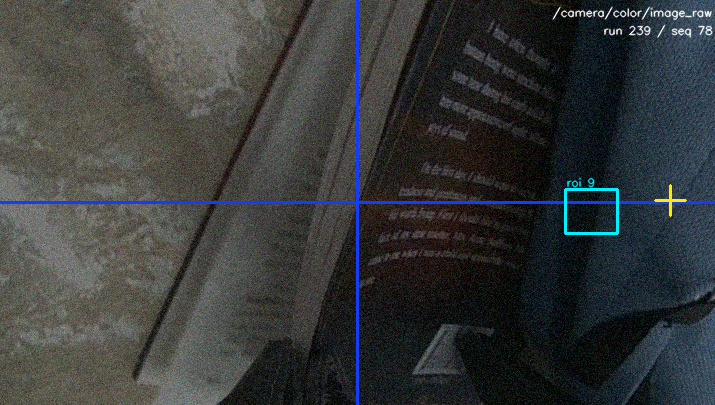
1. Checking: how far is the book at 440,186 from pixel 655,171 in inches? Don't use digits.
two inches
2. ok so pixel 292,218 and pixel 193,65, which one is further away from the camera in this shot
pixel 292,218
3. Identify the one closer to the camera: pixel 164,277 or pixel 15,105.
pixel 15,105
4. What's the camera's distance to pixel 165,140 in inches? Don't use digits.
six inches
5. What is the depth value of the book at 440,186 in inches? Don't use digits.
seven inches
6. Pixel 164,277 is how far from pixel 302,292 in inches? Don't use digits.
two inches
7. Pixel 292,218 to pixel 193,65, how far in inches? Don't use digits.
two inches
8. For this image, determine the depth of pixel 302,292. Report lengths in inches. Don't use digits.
six inches
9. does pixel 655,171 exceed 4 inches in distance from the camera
yep
